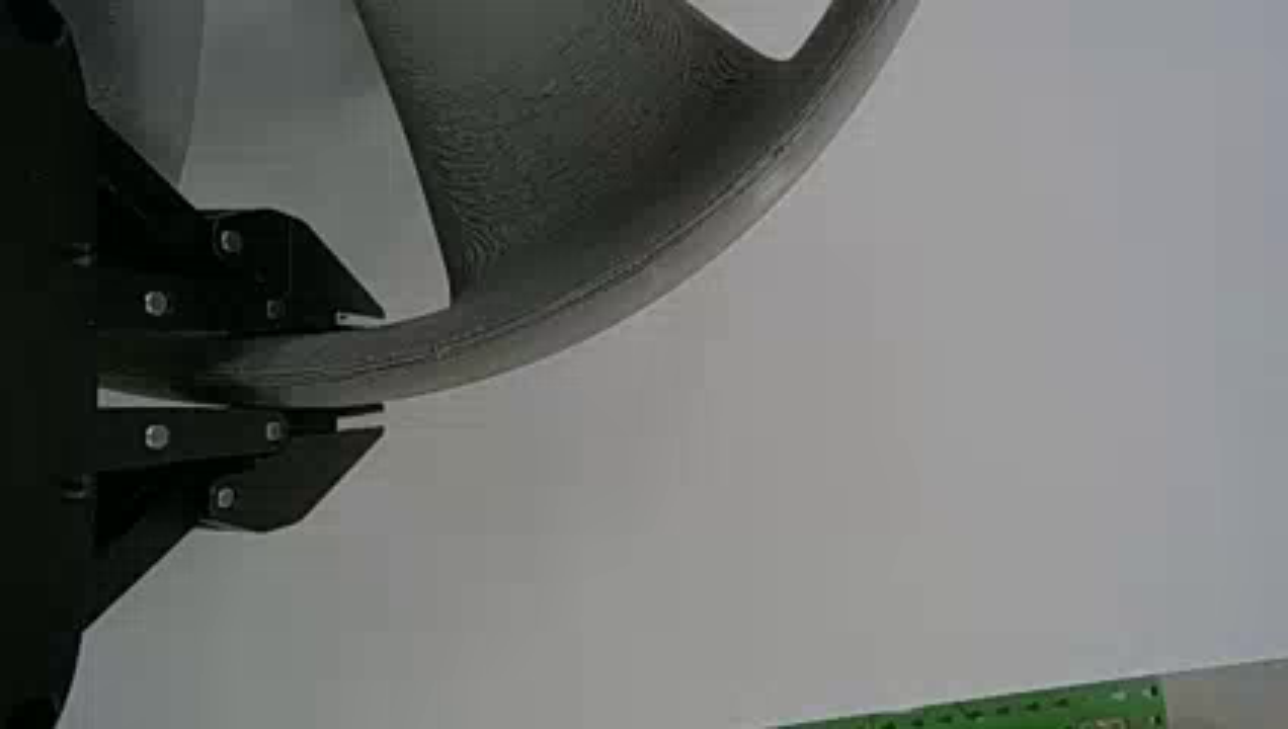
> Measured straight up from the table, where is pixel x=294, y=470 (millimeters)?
127
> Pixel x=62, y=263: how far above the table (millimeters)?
175
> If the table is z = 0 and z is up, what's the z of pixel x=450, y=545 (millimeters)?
0
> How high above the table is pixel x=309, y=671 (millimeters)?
0
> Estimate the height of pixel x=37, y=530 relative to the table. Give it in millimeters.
180
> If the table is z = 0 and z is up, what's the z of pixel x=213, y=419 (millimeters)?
147
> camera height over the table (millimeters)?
246
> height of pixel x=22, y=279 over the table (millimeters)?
179
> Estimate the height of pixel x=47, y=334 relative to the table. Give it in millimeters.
177
